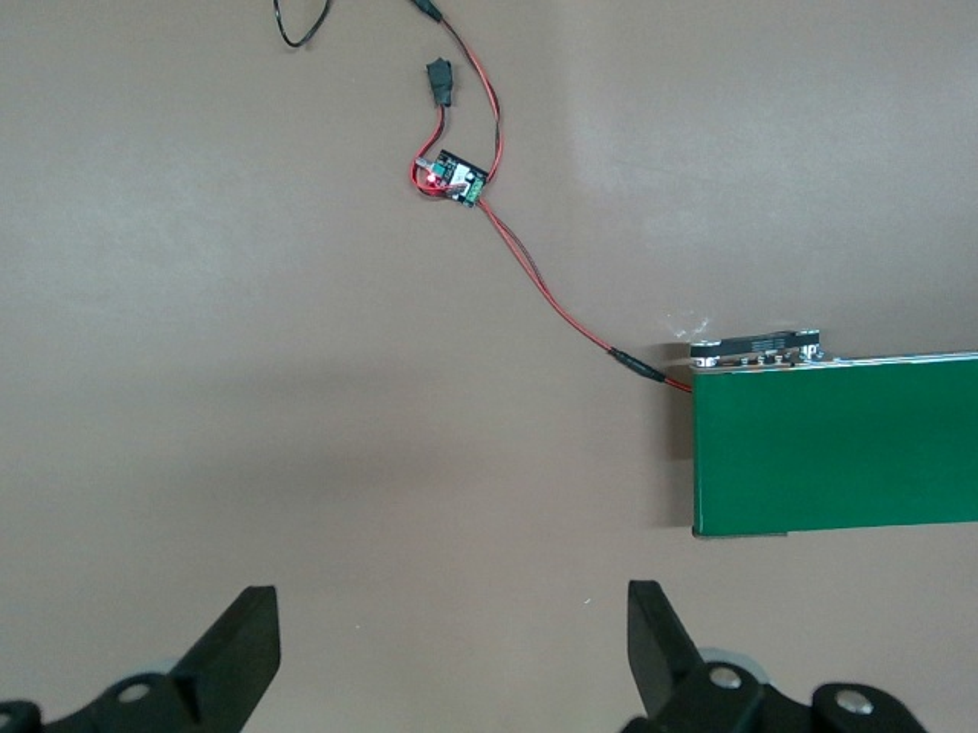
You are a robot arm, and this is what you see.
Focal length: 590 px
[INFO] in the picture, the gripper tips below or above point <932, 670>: above
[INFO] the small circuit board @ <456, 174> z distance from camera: 21 in
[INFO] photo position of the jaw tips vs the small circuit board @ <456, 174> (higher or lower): lower
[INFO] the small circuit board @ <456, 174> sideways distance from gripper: 1 in left
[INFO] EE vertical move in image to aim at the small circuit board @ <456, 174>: up
